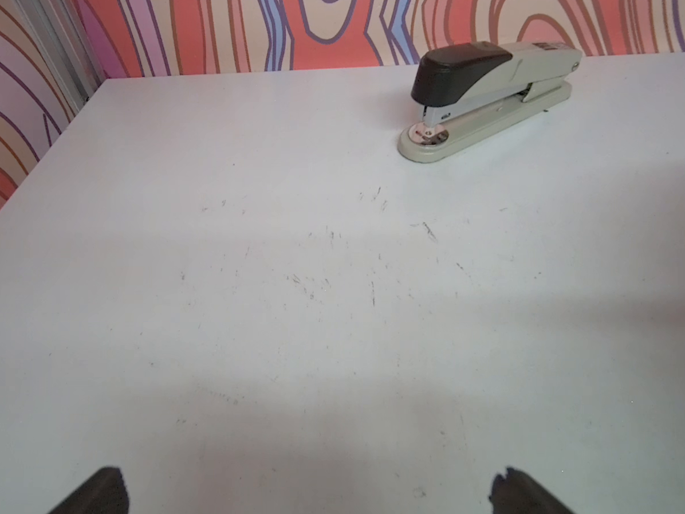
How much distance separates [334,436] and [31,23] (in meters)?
0.433

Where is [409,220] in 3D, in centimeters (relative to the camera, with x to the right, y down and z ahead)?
(4.1, -2.1, 25.1)

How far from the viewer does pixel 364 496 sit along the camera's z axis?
15.1 centimetres

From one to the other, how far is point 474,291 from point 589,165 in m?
0.138

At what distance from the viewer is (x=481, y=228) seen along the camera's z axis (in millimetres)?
245

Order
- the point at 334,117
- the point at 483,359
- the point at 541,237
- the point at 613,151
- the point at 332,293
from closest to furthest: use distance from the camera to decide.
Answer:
the point at 483,359, the point at 332,293, the point at 541,237, the point at 613,151, the point at 334,117

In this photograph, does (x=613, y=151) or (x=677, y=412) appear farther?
(x=613, y=151)

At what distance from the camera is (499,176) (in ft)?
0.904

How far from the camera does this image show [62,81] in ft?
1.220

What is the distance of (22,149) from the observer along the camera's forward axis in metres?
0.327

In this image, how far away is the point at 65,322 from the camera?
20.7 centimetres

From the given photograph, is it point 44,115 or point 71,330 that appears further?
point 44,115

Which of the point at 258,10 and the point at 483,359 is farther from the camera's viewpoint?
the point at 258,10

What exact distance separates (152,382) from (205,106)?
0.850 ft

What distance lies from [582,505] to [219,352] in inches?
6.52

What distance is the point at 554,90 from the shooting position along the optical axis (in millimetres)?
312

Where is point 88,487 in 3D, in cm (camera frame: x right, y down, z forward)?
(-5.6, 4.8, 7.8)

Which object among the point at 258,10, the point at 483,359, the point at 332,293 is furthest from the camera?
the point at 258,10

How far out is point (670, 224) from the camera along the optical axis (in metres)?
0.243

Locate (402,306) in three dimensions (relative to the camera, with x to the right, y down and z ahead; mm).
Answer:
(31, 25, 210)

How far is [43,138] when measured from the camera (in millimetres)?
349

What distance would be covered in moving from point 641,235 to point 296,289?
7.86 inches

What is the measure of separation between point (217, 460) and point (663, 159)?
32.8cm
